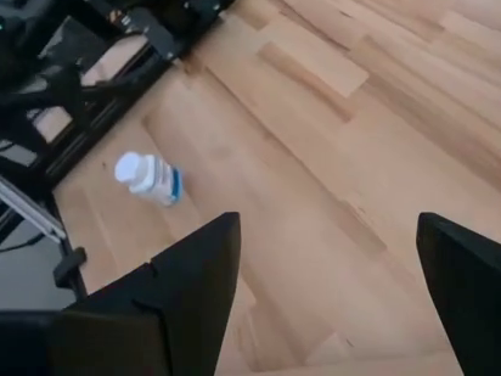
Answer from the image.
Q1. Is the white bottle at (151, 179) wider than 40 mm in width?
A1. yes

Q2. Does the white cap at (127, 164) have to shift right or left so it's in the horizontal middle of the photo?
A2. right

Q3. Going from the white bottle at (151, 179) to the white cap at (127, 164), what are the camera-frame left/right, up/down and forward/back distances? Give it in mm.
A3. left by 27, then up by 18, then back by 9

